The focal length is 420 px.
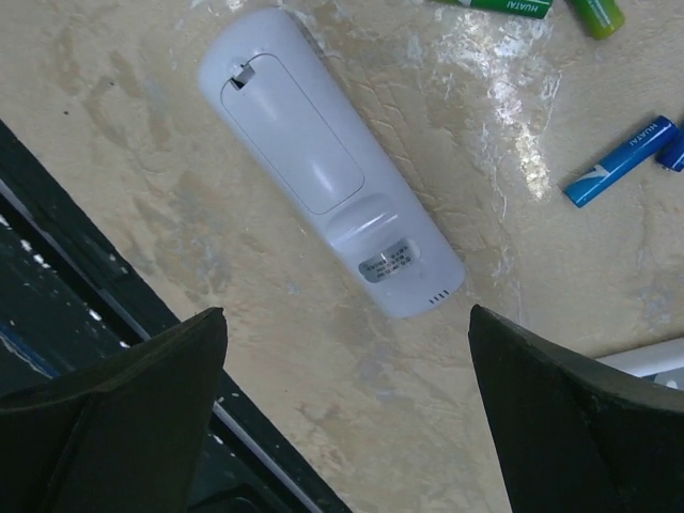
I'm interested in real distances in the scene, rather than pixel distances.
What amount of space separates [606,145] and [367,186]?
0.322 ft

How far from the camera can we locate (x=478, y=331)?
13.6 cm

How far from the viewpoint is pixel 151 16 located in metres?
0.164

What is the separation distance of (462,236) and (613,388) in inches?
4.93

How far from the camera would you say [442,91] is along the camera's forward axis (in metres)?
0.165

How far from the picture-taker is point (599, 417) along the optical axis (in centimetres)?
7.0

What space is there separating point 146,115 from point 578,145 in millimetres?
184

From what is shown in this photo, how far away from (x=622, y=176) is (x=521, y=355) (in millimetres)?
117

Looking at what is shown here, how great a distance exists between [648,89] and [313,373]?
20.8cm

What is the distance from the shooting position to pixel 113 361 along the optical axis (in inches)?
3.63

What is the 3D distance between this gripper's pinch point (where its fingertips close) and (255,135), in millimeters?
77

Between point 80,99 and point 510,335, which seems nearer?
point 510,335

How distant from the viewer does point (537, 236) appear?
19.0cm

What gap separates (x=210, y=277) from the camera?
0.222 meters

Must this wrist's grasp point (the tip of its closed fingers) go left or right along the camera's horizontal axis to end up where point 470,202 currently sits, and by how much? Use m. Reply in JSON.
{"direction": "right", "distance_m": 0.055}

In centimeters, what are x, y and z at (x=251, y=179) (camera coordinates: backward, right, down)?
(-19.2, -4.5, -3.8)

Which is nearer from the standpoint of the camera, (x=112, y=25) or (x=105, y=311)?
(x=112, y=25)

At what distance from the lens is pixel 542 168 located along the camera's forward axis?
0.175 m

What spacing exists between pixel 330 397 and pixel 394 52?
0.189 metres

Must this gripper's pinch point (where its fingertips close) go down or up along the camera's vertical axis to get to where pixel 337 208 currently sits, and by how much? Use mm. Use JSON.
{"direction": "up", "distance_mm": 40}

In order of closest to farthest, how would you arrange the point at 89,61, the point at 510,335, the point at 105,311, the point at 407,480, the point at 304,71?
the point at 510,335, the point at 304,71, the point at 89,61, the point at 105,311, the point at 407,480

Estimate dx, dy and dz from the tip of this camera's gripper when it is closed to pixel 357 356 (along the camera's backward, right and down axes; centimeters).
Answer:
(-8.7, 0.5, 3.5)

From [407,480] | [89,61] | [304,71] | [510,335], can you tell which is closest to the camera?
[510,335]

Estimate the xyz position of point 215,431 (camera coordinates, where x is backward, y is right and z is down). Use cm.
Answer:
(-27.8, -9.0, 11.2)

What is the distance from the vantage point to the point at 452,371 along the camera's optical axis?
0.234 metres

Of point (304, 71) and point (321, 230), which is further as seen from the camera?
point (321, 230)

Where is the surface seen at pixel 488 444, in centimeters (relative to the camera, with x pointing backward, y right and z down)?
(-25.9, 8.6, 11.2)
